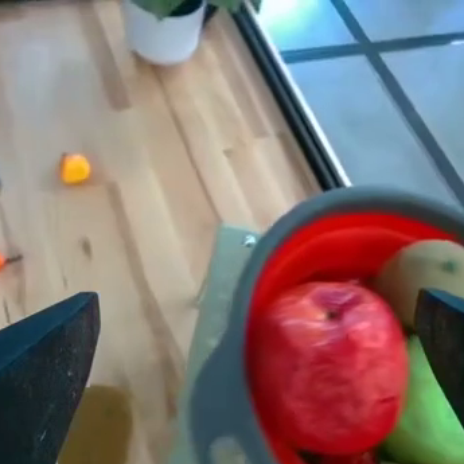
* **the kiwi at (435, 264) horizontal side vs hand:** Right
* **lateral correction for the red apple at (327, 351):** Right
* **jaw tips to the kiwi at (435, 264) forward along the tool axis:** 11.8 centimetres
* **estimated depth of the red apple at (327, 351):** 18.5 centimetres
